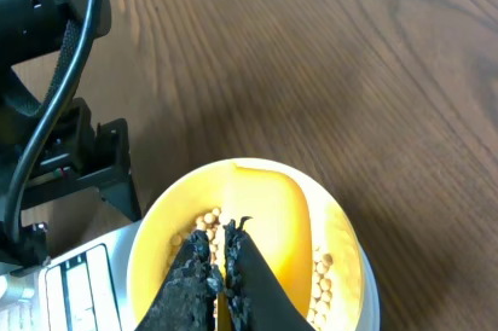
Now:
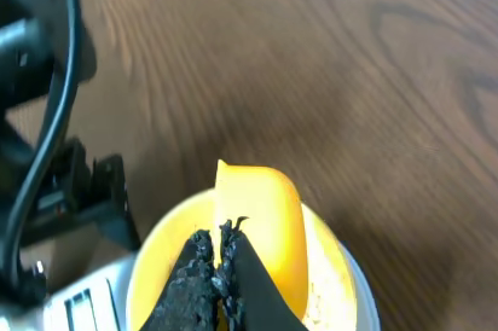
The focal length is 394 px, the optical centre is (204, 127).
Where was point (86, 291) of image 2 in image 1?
[82, 254]
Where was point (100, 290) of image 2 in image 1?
[97, 254]
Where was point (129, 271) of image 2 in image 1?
[129, 241]
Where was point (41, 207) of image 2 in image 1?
[44, 166]
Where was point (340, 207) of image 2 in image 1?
[345, 187]
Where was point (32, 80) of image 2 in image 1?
[45, 27]
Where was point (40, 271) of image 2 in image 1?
[41, 231]
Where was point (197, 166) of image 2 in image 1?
[202, 136]
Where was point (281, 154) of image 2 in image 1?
[288, 131]
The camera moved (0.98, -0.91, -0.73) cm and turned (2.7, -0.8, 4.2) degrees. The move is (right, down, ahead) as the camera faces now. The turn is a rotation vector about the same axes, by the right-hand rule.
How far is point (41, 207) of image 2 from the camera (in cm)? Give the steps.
In image 1: (44, 166)
Lens distortion: small
Without the rotation = (44, 166) rotated by (-2.7, 0.8, -4.2) degrees = (53, 196)
Parallax in x = 53 - 41 = 12 px
Pixels from centre = 53 - 204 = -151 px
Depth = (focal length · move right - pixels from centre · move ahead) / parallax = (394 · 0.98 - (-151) · (-0.73)) / 12 = (386.12 - 110.23) / 12 = 275.89 / 12 = 23.0 cm
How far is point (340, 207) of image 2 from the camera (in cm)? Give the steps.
In image 1: (345, 187)
Lens distortion: small
Without the rotation = (345, 187) rotated by (-2.7, 0.8, -4.2) degrees = (357, 196)
Parallax in x = 357 - 340 = 17 px
Pixels from centre = 357 - 204 = 153 px
Depth = (focal length · move right - pixels from centre · move ahead) / parallax = (394 · 0.98 - 153 · (-0.73)) / 17 = (386.12 - (-111.69)) / 17 = 497.81 / 17 = 29.3 cm
